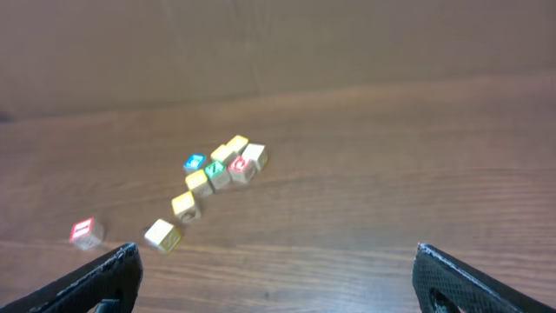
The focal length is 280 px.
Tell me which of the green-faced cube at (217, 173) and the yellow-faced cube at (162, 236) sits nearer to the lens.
the yellow-faced cube

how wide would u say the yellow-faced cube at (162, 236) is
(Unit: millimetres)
approximately 42 millimeters

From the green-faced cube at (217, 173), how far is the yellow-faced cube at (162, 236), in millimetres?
approximately 119 millimeters

